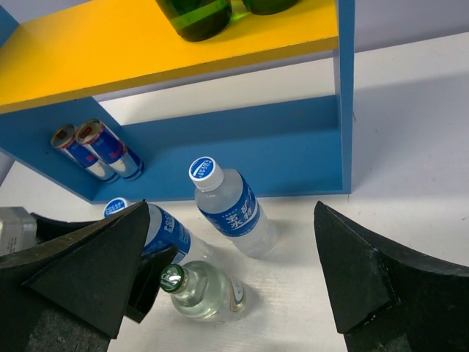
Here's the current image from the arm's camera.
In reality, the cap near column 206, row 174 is 1 inch wide.
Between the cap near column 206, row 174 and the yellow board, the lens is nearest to the cap.
